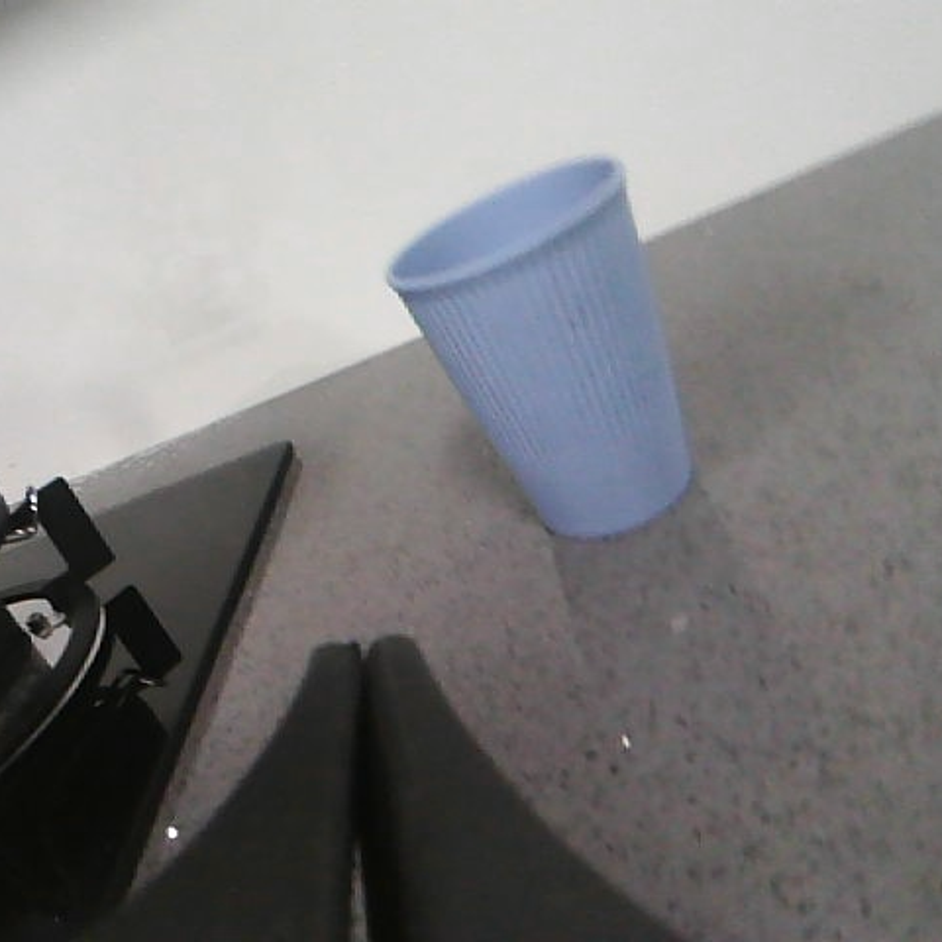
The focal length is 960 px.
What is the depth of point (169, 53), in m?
0.540
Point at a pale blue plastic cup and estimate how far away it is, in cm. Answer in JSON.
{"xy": [526, 289], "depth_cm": 27.6}
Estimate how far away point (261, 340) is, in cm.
61.1
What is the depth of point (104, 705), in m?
0.372
